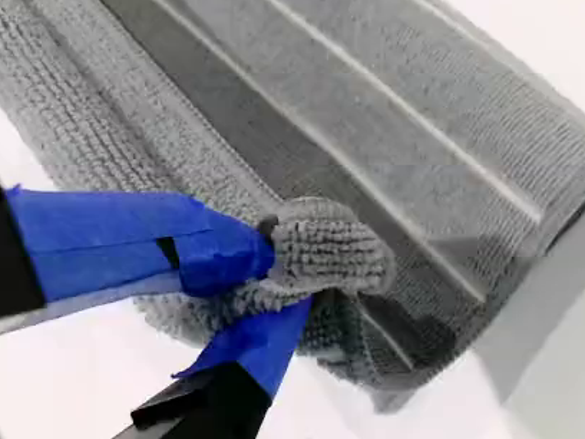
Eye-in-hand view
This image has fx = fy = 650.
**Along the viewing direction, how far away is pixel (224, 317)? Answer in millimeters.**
122 mm

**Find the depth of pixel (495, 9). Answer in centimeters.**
17.2 cm

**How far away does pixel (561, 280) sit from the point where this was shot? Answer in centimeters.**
16.5 cm

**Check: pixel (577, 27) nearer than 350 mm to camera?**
yes

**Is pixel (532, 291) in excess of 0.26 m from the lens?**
no

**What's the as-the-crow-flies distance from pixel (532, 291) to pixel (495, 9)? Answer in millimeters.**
77 mm

